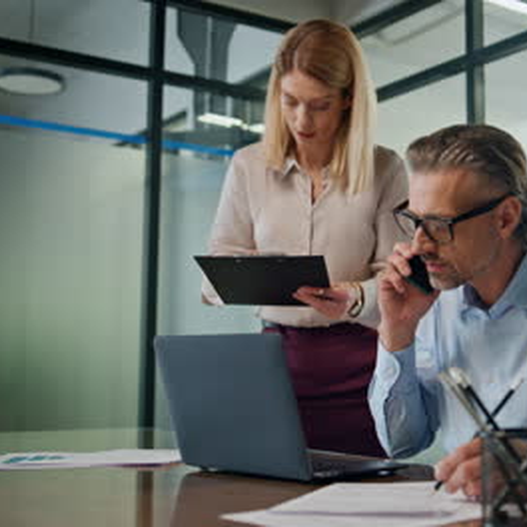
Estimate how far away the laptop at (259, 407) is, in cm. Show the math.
Opposite edges: (186, 464), (406, 464)
True size ≈ 32.5 cm
Size in pixels = 406 − 186 = 220 px
Focal length ≈ 930 px
Depth = focal length × true size / size in pixels = 930 × 32.5 / 220 = 137.4 cm
